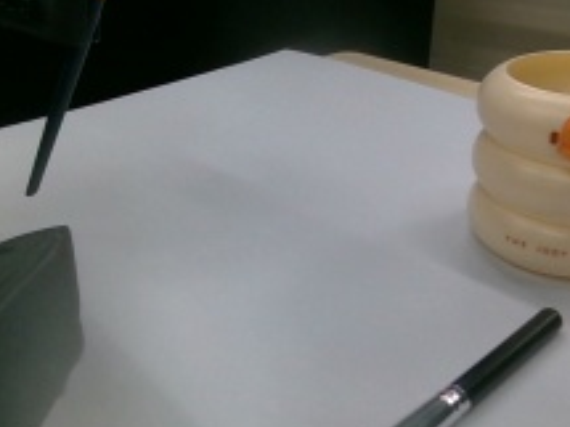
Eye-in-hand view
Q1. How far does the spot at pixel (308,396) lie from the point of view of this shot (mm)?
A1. 248 millimetres

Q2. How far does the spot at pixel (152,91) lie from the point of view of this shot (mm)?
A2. 628 millimetres

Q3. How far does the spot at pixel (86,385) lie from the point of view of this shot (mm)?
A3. 265 millimetres

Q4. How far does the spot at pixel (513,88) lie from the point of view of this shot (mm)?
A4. 280 millimetres

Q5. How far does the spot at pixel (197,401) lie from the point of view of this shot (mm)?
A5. 251 millimetres

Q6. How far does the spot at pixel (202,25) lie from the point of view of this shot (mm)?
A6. 1188 millimetres

